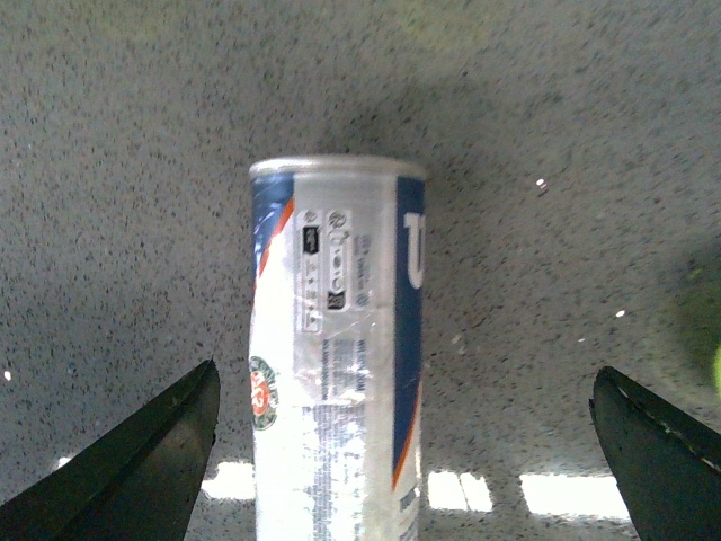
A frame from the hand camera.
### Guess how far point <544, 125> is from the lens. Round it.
8 in

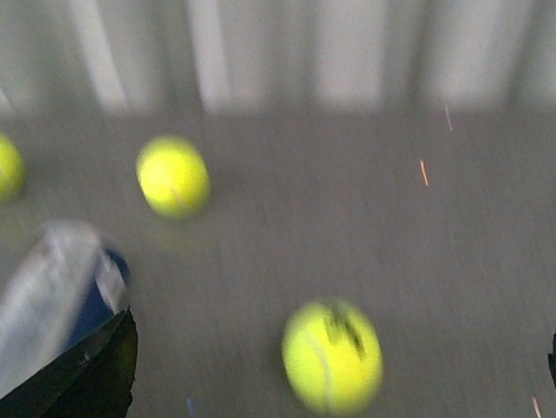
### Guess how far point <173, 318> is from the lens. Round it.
16 in

